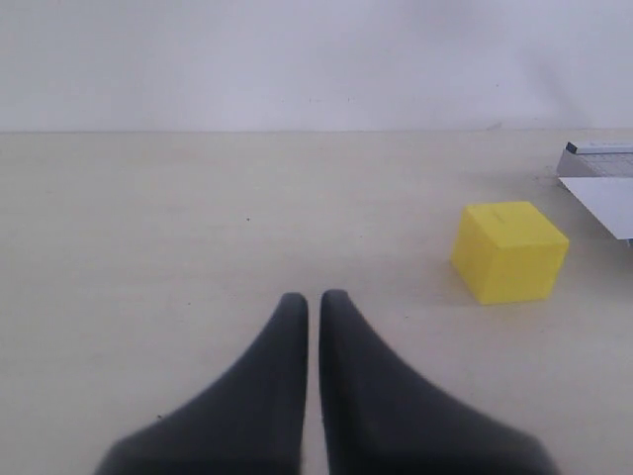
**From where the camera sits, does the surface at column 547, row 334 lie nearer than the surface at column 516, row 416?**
no

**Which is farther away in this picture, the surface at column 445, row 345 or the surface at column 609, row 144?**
the surface at column 609, row 144

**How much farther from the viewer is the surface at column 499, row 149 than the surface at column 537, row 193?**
approximately 9.9 centimetres

